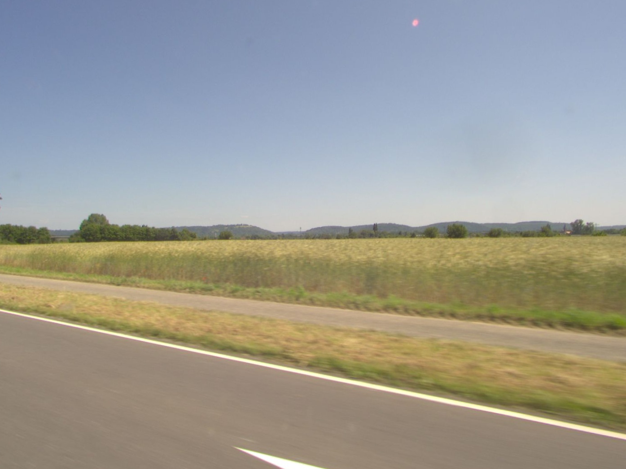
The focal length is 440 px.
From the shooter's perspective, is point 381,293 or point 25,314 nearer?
point 25,314

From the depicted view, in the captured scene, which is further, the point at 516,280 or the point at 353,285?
the point at 353,285

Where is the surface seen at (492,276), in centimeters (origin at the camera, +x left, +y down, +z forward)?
(-490, 112, 1233)

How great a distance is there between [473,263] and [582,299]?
2.77m

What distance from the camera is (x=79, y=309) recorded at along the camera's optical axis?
32.2 ft

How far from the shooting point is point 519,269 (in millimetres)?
11065

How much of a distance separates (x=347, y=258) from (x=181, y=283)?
245 inches

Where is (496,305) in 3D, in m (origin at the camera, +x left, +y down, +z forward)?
(-4.21, 1.57, 10.35)

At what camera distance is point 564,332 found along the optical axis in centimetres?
855

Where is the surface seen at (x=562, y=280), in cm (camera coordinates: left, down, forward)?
(-599, 108, 1095)

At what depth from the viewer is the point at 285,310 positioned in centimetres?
1079

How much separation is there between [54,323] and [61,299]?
3573 millimetres

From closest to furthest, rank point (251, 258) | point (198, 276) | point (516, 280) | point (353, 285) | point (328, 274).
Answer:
point (516, 280)
point (353, 285)
point (328, 274)
point (251, 258)
point (198, 276)

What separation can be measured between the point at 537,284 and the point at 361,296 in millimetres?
4406

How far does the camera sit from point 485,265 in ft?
39.9

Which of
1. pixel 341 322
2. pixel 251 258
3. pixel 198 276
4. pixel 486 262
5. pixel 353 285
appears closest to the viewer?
pixel 341 322

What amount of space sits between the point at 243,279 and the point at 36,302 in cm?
664

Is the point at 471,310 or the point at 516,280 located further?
the point at 516,280

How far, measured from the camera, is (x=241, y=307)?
1120 centimetres

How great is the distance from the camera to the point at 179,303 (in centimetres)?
1165

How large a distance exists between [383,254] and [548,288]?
249 inches

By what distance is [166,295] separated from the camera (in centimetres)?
1384

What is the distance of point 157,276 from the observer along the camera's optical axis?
18.6m
